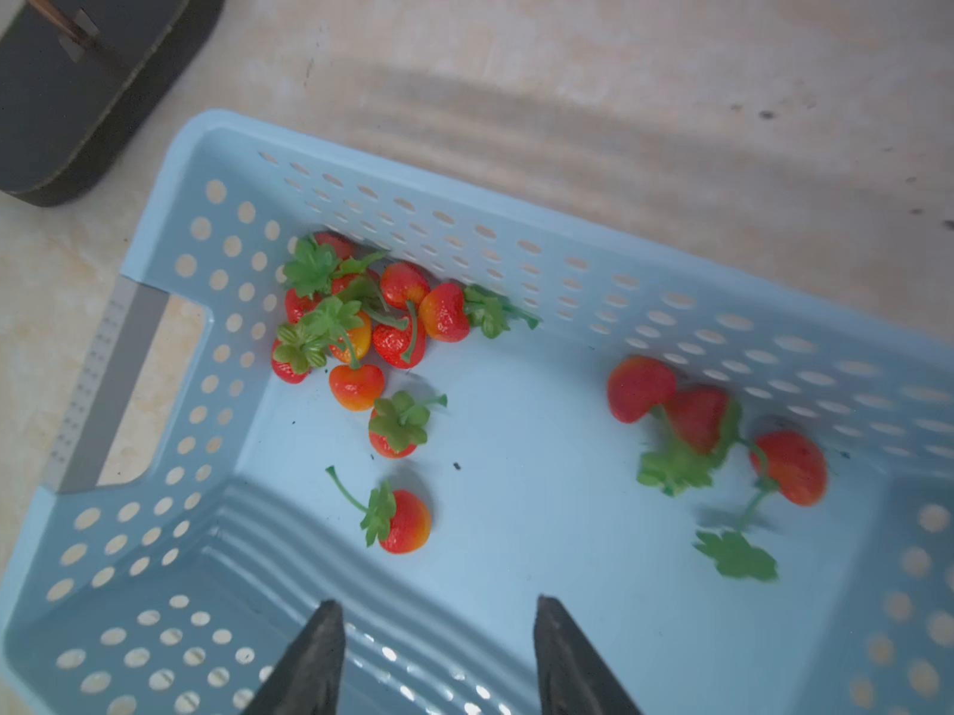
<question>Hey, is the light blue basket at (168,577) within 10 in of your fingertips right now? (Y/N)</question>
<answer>Y.</answer>
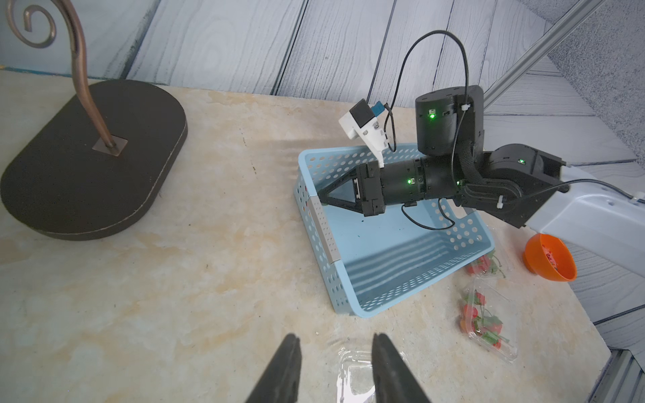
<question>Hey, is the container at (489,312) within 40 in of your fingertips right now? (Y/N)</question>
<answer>Y.</answer>
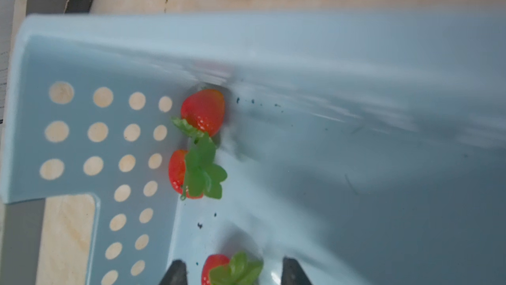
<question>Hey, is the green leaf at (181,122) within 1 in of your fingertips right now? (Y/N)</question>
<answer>N.</answer>
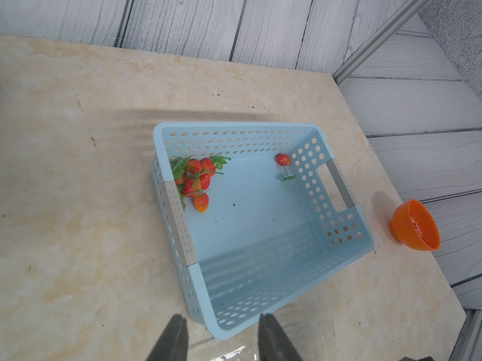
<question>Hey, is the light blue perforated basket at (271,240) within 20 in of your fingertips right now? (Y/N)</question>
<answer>Y.</answer>
